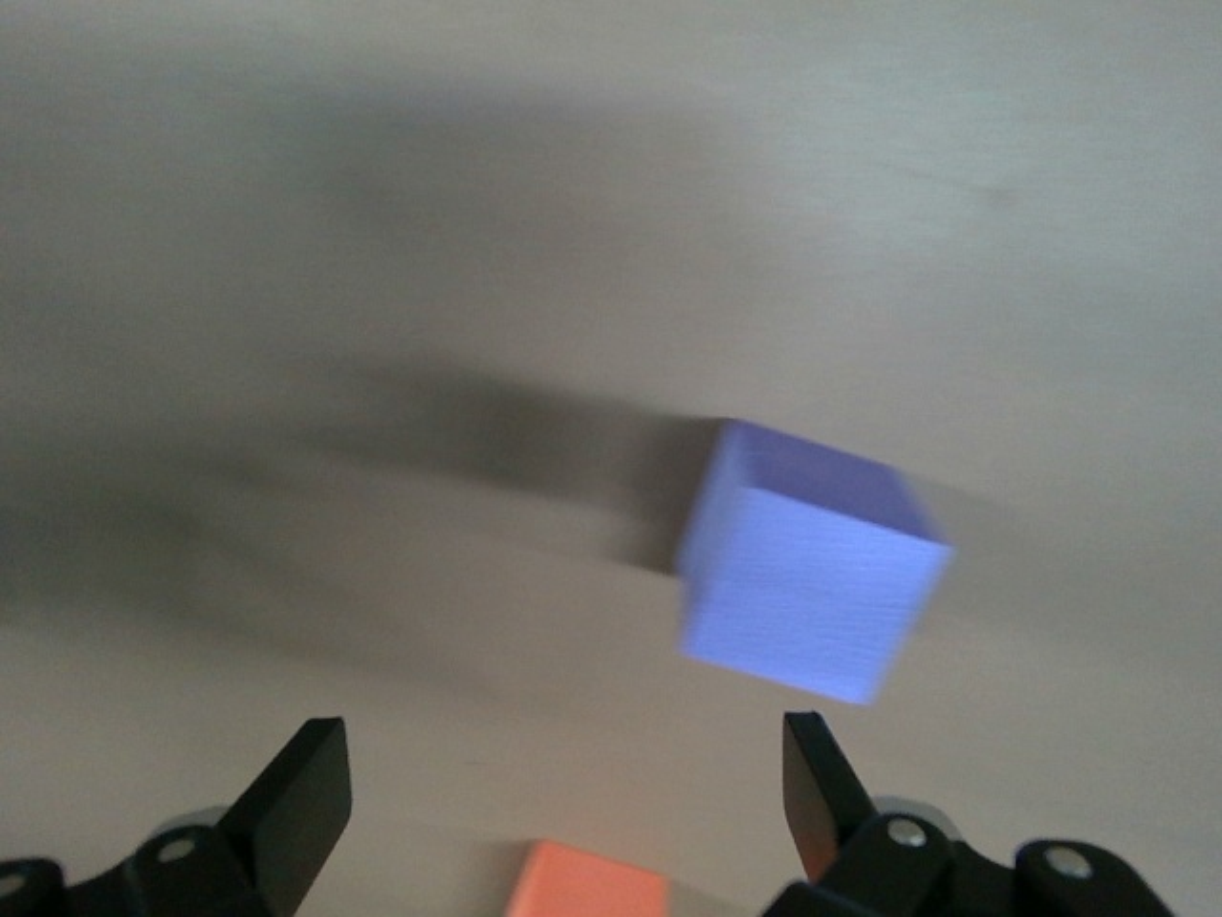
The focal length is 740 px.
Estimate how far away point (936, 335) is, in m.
0.244
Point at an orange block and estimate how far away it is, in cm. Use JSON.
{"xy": [594, 885], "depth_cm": 34.0}
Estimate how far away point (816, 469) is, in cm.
23.7
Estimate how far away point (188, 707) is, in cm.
34.0
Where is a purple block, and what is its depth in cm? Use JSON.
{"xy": [812, 575], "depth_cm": 21.4}
